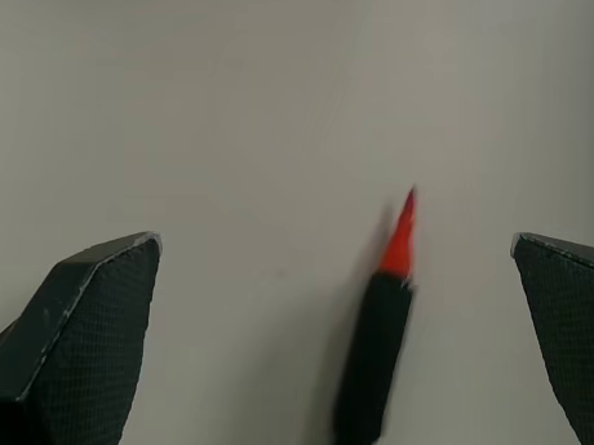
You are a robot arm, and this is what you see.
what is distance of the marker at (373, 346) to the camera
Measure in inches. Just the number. 5.0
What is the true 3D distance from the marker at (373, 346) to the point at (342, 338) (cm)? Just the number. 1.1
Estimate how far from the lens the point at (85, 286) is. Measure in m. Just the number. 0.070
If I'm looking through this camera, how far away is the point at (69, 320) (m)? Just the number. 0.065
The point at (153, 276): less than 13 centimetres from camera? Yes.
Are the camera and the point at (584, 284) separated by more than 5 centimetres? Yes.
